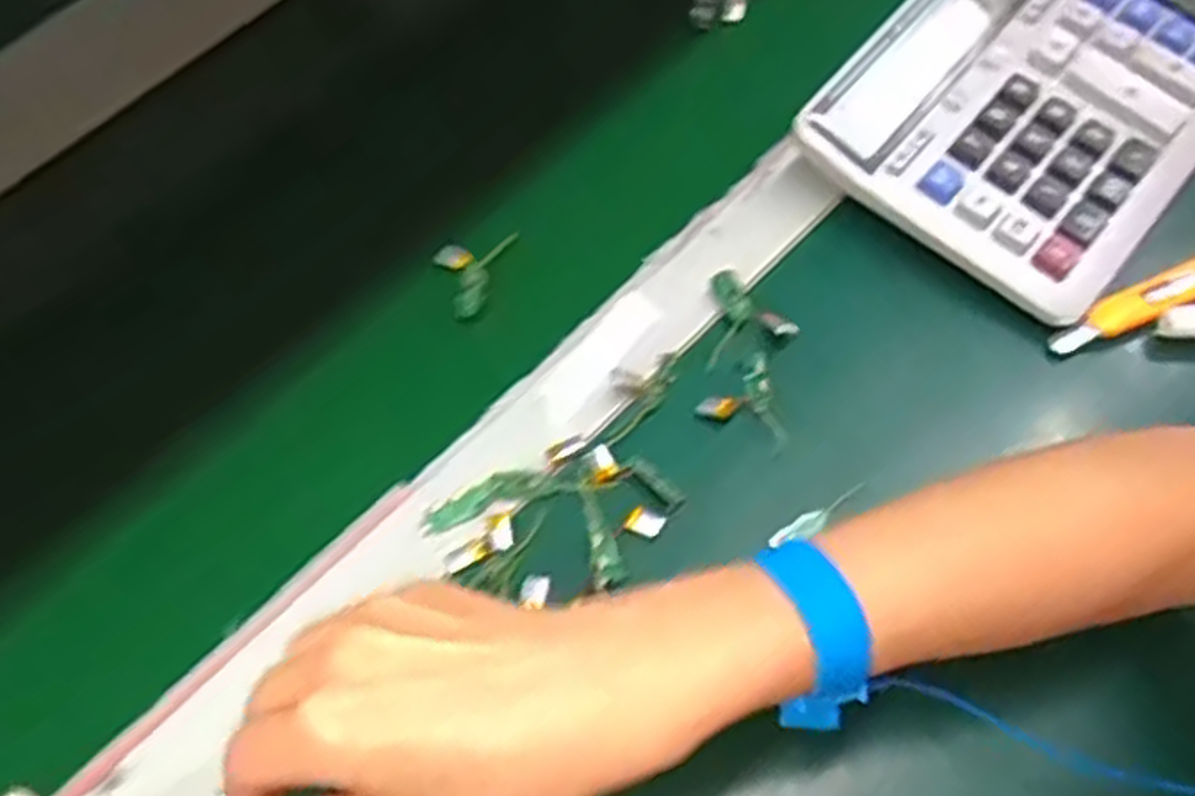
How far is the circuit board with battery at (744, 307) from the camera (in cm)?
46.4
